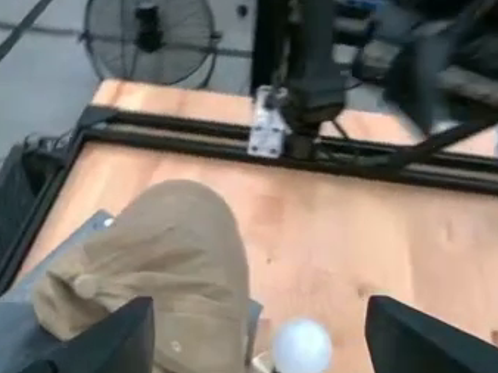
how far sideways is the tan hat at (167, 277) from the tool tip
Answer in centimeters. A rough figure will do. Digits only. Use signs: + is right. Answer: -5
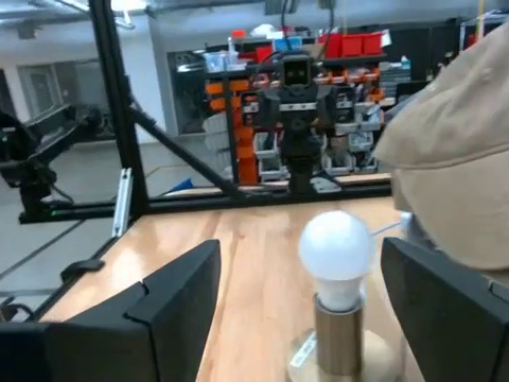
how far sideways is the tan hat at (498, 159) from the tool tip
Answer in centimeters. A rough figure will do. Digits only. Positive means right. Answer: 13
